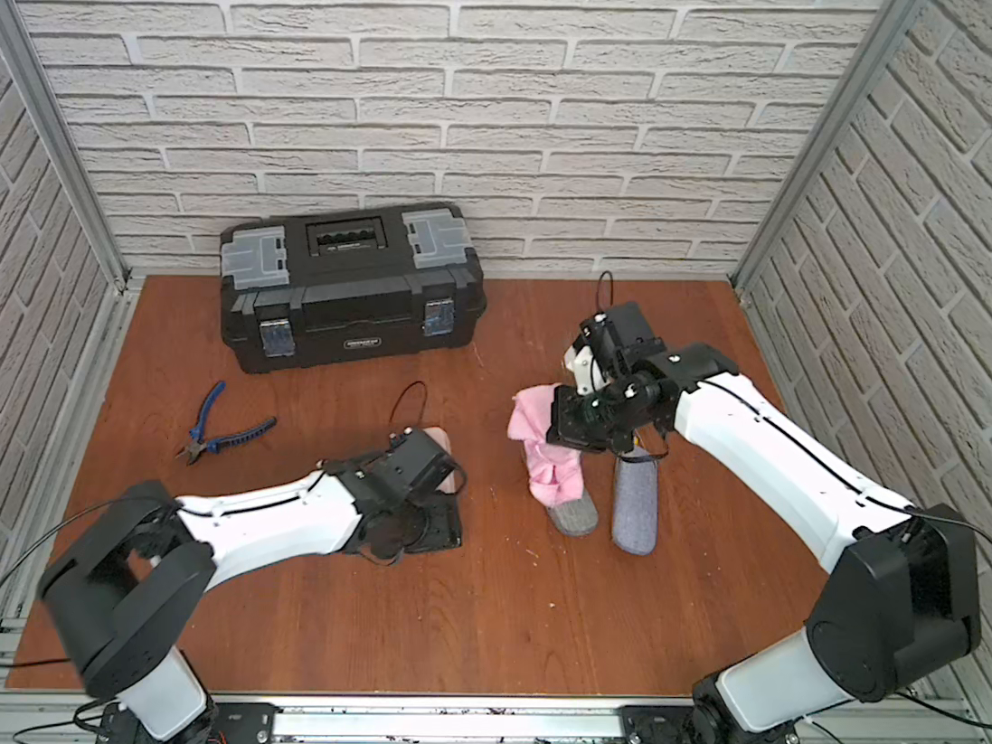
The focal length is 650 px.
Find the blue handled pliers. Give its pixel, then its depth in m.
(196, 446), 0.986 m
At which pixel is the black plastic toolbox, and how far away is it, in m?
(345, 286), 0.974 m
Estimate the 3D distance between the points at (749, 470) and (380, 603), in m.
0.51
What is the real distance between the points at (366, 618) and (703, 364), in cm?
52.6
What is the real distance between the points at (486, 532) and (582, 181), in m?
0.61
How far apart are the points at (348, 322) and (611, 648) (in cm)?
56.9
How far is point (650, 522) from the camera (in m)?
0.90
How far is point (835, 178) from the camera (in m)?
1.02
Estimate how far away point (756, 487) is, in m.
0.54
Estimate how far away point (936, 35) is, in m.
0.83
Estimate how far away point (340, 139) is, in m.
1.05
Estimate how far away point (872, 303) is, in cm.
93.3
